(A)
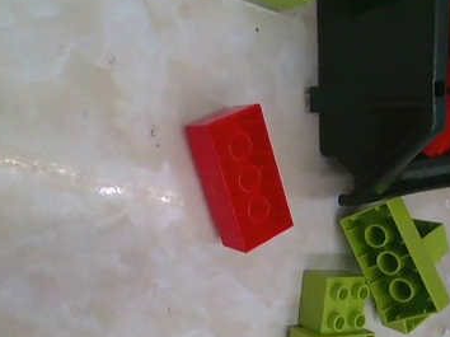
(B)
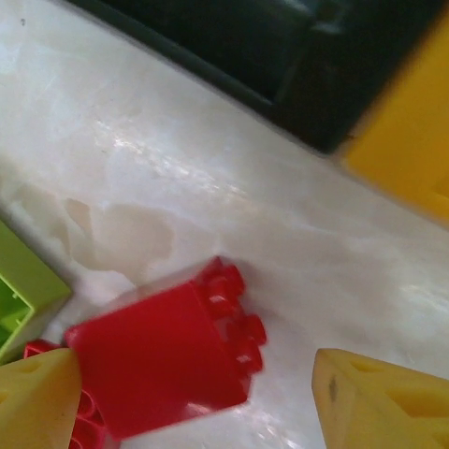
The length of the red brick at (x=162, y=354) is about five centimetres.
